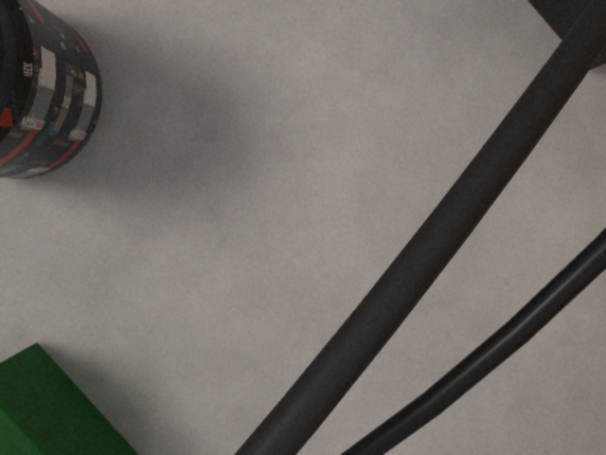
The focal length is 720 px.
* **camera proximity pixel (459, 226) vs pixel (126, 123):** pixel (459, 226)
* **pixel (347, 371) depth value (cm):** 16
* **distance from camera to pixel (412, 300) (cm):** 16
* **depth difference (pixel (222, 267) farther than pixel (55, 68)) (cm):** 8
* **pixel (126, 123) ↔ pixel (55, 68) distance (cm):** 7
